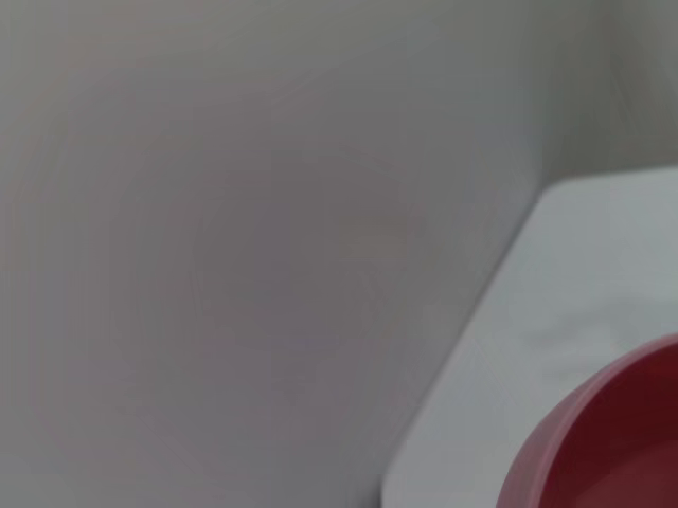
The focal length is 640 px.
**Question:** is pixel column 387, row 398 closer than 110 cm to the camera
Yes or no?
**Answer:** Yes.

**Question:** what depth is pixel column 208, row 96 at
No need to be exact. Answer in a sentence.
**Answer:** Pixel column 208, row 96 is at a depth of 36 cm.

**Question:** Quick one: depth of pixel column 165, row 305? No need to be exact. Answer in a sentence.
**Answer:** In this image, the depth of pixel column 165, row 305 is roughly 35 cm.

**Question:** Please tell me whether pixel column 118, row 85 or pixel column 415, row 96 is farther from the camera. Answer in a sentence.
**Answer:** Depth comparison of pixel column 118, row 85 and pixel column 415, row 96: the farther is pixel column 415, row 96.

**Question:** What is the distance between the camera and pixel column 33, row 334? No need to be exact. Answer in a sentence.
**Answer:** Judging by eye, pixel column 33, row 334 is 30 cm from the camera.

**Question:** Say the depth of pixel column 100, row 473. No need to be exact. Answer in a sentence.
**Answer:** Judging by eye, pixel column 100, row 473 is 32 cm from the camera.

